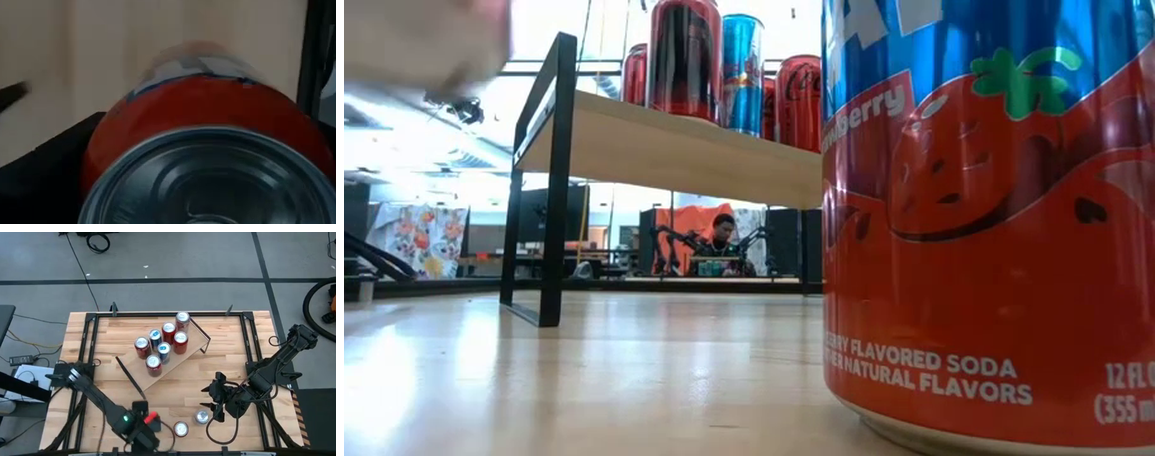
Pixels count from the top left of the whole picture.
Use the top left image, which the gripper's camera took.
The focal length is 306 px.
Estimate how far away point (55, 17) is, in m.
0.251
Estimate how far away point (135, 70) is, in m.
0.256
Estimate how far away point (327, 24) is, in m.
0.240
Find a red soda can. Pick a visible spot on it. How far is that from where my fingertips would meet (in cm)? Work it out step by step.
Where the fingertips would meet: pixel (197, 129), depth ≈ 11.0 cm
Red soda can: pixel (210, 125), depth ≈ 6.1 cm
Ahead = object depth − fingertip depth = 6.1 − 11.0 = -4.9 cm
Right of the fingertips ≈ -0.2 cm
Down from the fingertips ≈ -0.9 cm
Distance = √(ahead² + right² + down²) = √((-4.9)² + (-0.2)² + (-0.9)²) = 5.0 cm
